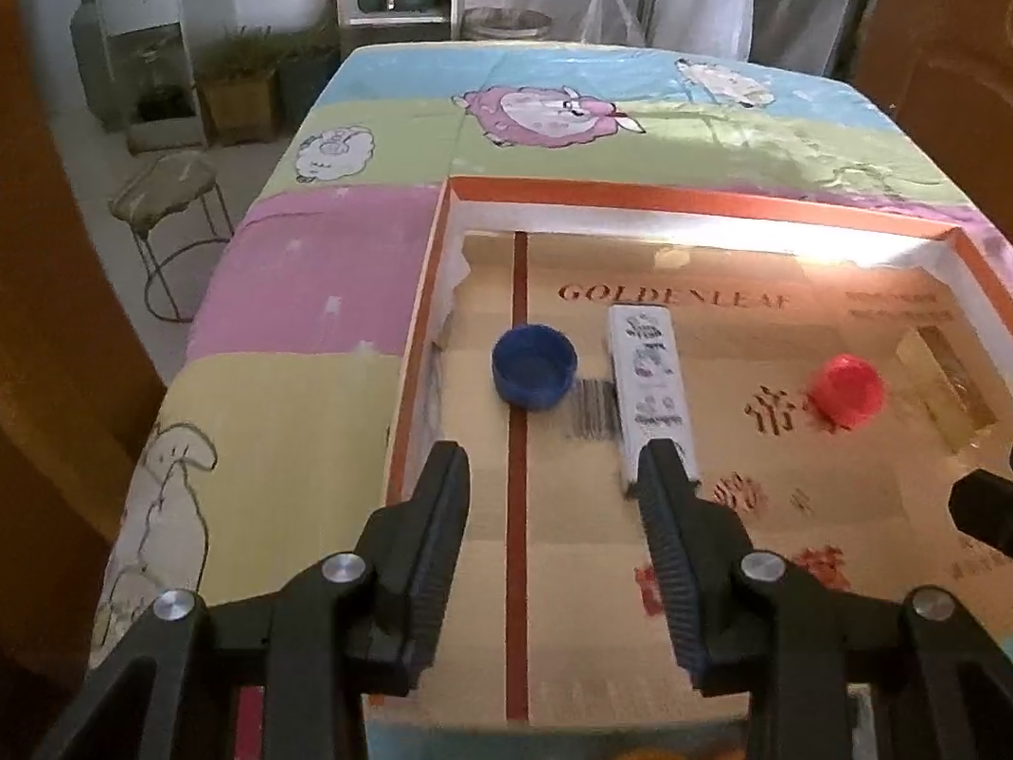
> Would the part of the gold slim box located at (951, 386) survive a crop that discards the left half of the image?
Yes
> Is a small leftward camera yaw a good way to centre the gold slim box located at (951, 386)?
No
